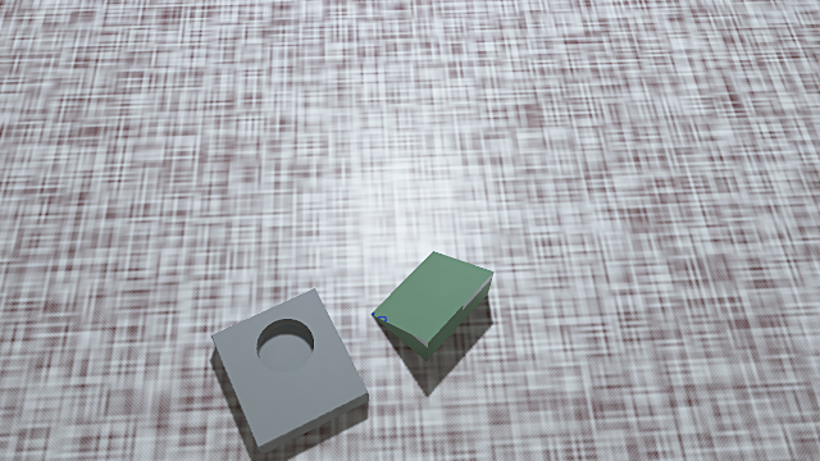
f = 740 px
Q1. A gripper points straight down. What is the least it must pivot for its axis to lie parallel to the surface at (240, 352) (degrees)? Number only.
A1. 90

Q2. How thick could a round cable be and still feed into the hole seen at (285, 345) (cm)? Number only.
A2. 3

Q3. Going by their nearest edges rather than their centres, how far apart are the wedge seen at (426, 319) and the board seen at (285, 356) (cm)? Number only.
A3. 2

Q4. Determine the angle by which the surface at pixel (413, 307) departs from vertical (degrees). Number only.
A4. 55

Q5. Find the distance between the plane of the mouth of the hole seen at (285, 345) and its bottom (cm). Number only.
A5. 1

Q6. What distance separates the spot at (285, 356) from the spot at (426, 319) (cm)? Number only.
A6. 8

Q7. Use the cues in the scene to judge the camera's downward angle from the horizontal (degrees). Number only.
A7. 60

